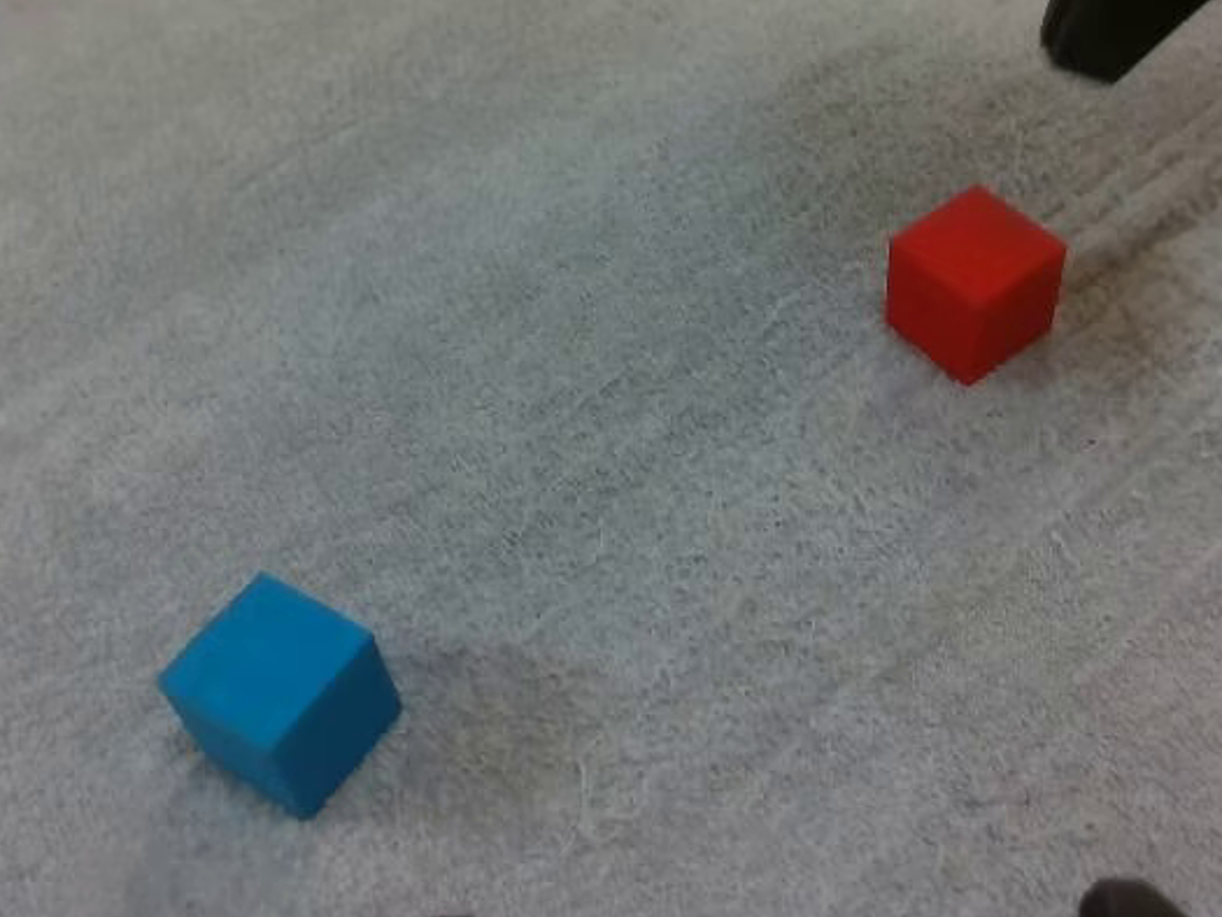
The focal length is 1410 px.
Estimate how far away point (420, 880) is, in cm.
23.7
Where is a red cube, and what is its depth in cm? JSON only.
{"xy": [974, 285], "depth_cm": 28.3}
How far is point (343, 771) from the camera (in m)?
0.247
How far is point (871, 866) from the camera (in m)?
0.233
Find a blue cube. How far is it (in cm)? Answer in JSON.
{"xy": [282, 692], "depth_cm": 23.3}
